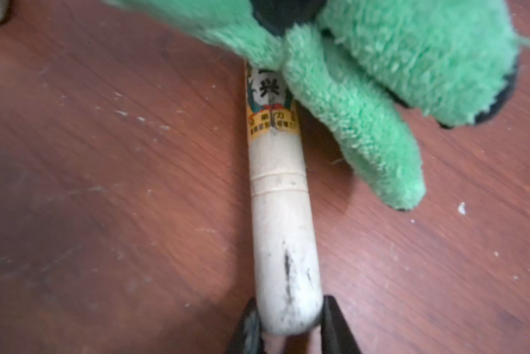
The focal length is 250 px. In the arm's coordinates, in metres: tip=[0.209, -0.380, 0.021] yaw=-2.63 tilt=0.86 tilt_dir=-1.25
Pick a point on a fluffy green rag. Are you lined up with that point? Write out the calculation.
Fluffy green rag: at (412, 32)
Where the gripper would land if lowered straight down: (292, 304)
Error right in the picture ~ 0.017 m
Error up in the picture ~ 0.064 m
Picture right, in the arm's axes = (cos(yaw), sin(yaw)) = (cos(-2.63), sin(-2.63)) = (-0.872, -0.490)
Picture up, in the arm's axes = (-sin(yaw), cos(yaw)) = (0.490, -0.872)
Move = error right * picture right + error up * picture up = 0.017 * (-0.872, -0.490) + 0.064 * (0.490, -0.872) = (0.017, -0.064) m
New position = tip + move = (0.209, -0.380) + (0.017, -0.064) = (0.226, -0.444) m
Distance to move = sqrt(0.017**2 + (-0.064)**2) = 0.066 m
Lined up (within 0.02 m)? 0.066 >= 0.02, so no
